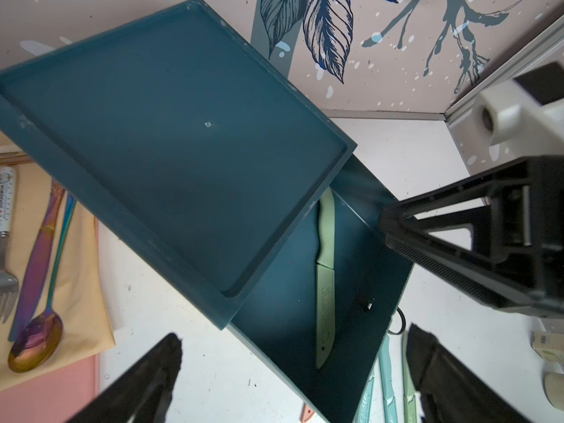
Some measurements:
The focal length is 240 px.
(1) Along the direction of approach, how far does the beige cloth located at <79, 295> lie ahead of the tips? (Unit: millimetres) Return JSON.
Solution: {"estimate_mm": 145}
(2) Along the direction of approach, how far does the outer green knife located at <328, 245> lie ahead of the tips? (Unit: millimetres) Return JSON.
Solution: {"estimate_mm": 147}
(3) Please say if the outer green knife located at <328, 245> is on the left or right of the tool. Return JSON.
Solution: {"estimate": "right"}
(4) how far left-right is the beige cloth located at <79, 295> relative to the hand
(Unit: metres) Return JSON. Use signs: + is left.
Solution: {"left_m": 0.257}
